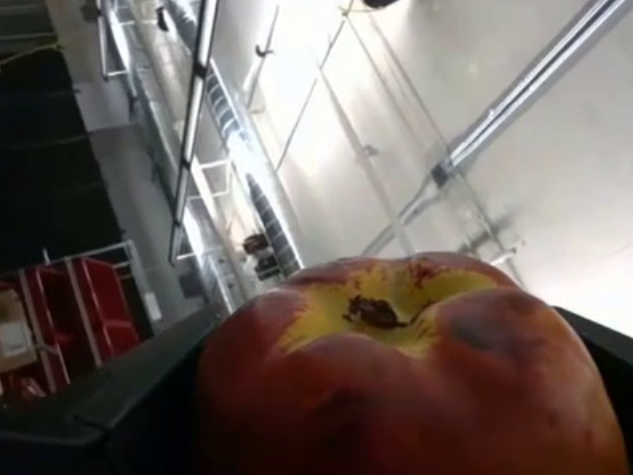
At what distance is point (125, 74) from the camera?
17.731 feet

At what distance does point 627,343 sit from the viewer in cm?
8.3

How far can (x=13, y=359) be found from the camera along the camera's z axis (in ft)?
8.001

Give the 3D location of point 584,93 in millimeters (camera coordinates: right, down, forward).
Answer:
(1150, -618, 2156)

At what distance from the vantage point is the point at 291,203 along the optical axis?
14.813ft

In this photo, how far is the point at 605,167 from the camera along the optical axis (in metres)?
2.149

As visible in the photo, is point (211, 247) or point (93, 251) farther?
point (211, 247)

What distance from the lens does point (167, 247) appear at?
5182 millimetres

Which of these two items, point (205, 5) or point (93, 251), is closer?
point (205, 5)

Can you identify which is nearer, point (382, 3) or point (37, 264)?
point (382, 3)

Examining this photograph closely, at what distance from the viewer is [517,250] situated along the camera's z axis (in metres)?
2.647

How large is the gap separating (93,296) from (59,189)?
98.5 centimetres

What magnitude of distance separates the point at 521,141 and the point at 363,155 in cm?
111.9

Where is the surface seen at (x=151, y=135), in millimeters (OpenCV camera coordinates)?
(-1672, -1039, 5355)

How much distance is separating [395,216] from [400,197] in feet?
0.504

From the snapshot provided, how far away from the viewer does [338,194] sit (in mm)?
3919

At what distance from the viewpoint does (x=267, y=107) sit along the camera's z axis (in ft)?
14.679

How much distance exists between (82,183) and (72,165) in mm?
174

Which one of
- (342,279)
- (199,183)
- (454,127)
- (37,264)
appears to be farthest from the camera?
(199,183)

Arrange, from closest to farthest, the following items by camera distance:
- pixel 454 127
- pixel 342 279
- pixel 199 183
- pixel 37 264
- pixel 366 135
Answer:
pixel 342 279, pixel 454 127, pixel 366 135, pixel 37 264, pixel 199 183

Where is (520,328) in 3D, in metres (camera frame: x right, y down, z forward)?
(0.029, 0.013, 0.072)

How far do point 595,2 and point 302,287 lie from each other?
2.361m

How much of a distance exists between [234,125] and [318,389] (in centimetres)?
481.7
